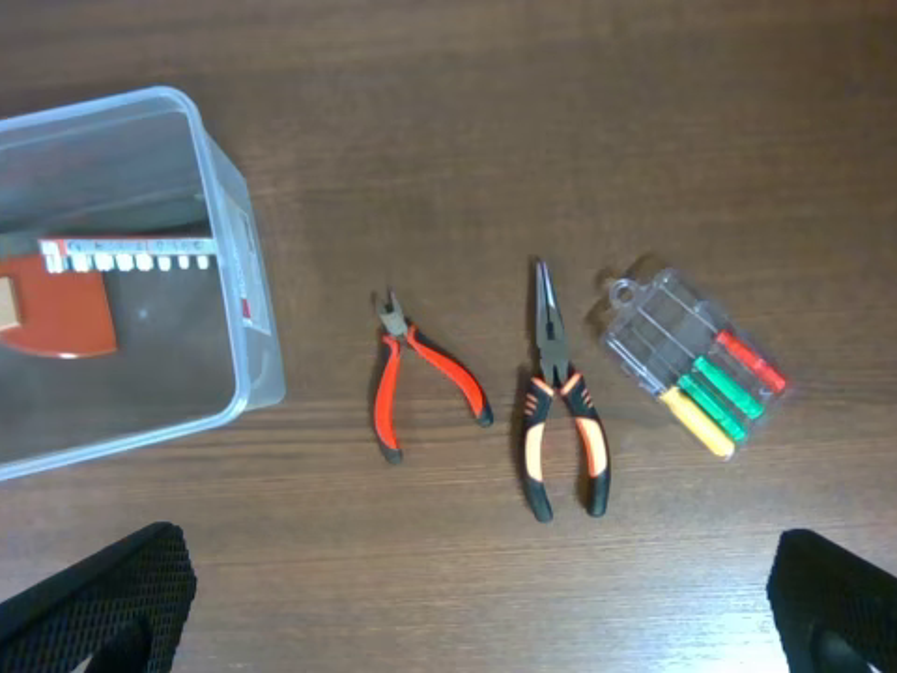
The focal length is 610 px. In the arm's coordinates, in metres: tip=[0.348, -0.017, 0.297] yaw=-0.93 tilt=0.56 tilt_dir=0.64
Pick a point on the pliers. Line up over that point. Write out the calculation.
Pliers: pixel (400, 333)
Going straight down, the gripper lands at: (483, 447)
Error right in the image ≈ -0.055 m
Error up in the image ≈ 0.075 m
Image right, in the arm's axes = (cos(yaw), sin(yaw)) = (cos(-0.93), sin(-0.93)) = (0.598, -0.802)
Image up, in the arm's axes = (-sin(yaw), cos(yaw)) = (0.802, 0.598)
Move = error right * image right + error up * image up = -0.055 * (0.598, -0.802) + 0.075 * (0.802, 0.598) = (0.027, 0.089) m
New position = tip + move = (0.348, -0.017) + (0.027, 0.089) = (0.375, 0.072) m
Distance to move = sqrt(0.027^2 + 0.089^2) = 0.093 m
Lined up before moving (within 0.02 m)? 0.093 >= 0.02, so no
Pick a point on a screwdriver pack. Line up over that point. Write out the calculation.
Screwdriver pack: pixel (686, 354)
Going straight down, the gripper lands at: (483, 447)
Error right in the image ≈ 0.135 m
Error up in the image ≈ 0.062 m
Image right, in the arm's axes = (cos(yaw), sin(yaw)) = (cos(-0.93), sin(-0.93)) = (0.598, -0.802)
Image up, in the arm's axes = (-sin(yaw), cos(yaw)) = (0.802, 0.598)
Move = error right * image right + error up * image up = 0.135 * (0.598, -0.802) + 0.062 * (0.802, 0.598) = (0.130, -0.071) m
New position = tip + move = (0.348, -0.017) + (0.130, -0.071) = (0.478, -0.088) m
Distance to move = sqrt(0.130^2 + (-0.071)^2) = 0.148 m
Lined up before moving (within 0.02 m)? 0.148 >= 0.02, so no
